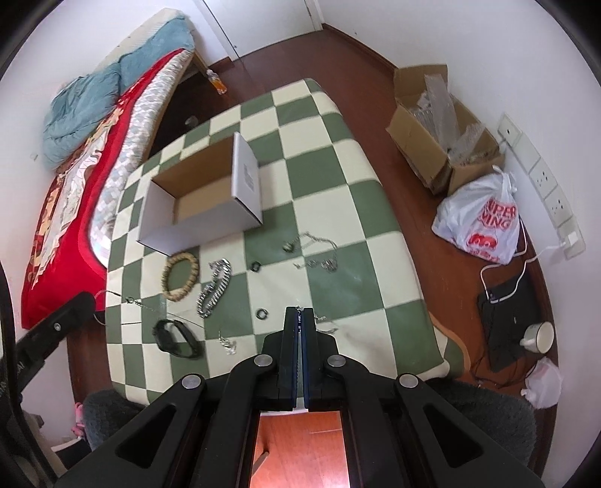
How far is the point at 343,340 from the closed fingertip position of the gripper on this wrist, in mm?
124

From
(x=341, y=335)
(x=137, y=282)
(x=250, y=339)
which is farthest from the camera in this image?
(x=137, y=282)

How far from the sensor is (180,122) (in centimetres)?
136.2

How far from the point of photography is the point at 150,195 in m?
0.32

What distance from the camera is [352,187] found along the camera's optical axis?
0.930ft

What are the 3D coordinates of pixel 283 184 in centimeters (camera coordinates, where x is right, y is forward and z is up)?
(-2.2, 31.6, 9.9)

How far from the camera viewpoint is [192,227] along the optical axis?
27.7 centimetres

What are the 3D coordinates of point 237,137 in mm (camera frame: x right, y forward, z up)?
(-83, 278, 160)

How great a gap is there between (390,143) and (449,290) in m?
0.60

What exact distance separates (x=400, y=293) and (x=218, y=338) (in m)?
0.23

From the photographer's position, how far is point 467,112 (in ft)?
1.71

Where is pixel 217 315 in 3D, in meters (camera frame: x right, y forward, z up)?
(-0.106, 0.283, -0.079)

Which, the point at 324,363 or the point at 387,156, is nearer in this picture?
the point at 324,363

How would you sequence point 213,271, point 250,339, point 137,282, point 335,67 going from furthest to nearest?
point 335,67 → point 137,282 → point 213,271 → point 250,339

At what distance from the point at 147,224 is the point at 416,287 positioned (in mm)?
377

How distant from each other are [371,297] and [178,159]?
46.8cm

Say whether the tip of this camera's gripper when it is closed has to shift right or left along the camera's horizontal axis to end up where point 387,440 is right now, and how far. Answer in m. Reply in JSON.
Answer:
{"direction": "right", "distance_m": 0.022}

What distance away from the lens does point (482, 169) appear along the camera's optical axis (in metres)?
0.47

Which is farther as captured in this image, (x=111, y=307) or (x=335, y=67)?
(x=335, y=67)

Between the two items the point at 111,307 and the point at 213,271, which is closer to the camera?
the point at 213,271

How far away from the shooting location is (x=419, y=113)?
0.65 m

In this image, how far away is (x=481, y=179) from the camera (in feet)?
1.55

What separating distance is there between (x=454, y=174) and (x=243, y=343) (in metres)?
0.66

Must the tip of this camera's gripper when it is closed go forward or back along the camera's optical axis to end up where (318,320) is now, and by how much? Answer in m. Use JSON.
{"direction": "forward", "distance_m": 0.116}

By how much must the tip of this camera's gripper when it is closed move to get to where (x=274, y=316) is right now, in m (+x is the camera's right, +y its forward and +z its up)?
(-0.029, 0.132, -0.034)

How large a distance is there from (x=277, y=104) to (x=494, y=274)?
0.77 metres

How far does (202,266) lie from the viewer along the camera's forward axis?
12.34 inches
